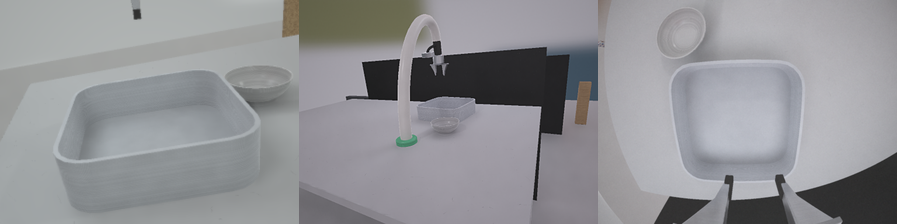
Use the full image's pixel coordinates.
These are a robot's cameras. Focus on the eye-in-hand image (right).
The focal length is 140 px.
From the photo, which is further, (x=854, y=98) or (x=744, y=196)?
(x=744, y=196)

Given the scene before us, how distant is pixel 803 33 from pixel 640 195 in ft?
9.641

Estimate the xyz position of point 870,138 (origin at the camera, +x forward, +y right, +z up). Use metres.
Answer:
(0.383, 0.482, -0.106)

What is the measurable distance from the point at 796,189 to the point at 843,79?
0.404 meters

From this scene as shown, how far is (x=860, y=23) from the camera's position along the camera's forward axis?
0.288 meters

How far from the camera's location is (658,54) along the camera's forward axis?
1.032 ft

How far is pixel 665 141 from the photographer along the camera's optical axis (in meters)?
0.375

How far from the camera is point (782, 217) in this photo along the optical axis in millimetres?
497

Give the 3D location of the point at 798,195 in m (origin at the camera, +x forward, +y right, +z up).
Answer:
(0.619, 0.275, -0.453)

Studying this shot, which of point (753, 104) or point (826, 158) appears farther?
point (826, 158)

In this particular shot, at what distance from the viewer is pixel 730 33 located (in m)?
0.308

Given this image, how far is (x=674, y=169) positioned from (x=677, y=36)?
417 mm

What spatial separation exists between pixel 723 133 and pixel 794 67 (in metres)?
0.242

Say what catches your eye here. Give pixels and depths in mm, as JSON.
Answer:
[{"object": "bin", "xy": [737, 119], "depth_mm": 356}, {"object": "bowl", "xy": [681, 32], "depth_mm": 300}]

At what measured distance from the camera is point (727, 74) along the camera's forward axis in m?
0.329

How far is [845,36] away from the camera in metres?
0.303

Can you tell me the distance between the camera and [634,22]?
0.925 ft

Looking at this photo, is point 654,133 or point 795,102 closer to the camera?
point 795,102
